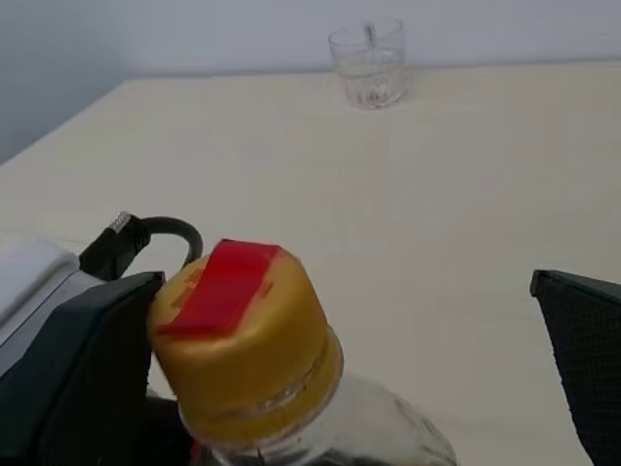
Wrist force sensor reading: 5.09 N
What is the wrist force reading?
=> 5.09 N
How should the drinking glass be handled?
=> Grip it gently and keep it upright, since it may break or spill.
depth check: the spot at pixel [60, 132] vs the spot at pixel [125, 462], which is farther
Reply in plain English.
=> The spot at pixel [60, 132] is more distant.
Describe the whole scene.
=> A pale tabletop stands against a light wall, with a clear glass near its far edge. In the foreground, a clear container with a yellow cap and a red strip on top sits by the left gripper finger. A black cable connector and a white object are at the left, and another dark finger is at the right.
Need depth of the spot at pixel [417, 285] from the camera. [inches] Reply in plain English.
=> Estimated at 15.0 inches.
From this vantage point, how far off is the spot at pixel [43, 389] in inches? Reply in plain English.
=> Looks like 2.4 inches.
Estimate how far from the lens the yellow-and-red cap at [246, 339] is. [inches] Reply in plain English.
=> Estimated at 3.2 inches.
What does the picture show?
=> A close view of a capped clear container near a gripper's dark fingers, with a drinking glass farther back on a pale table.
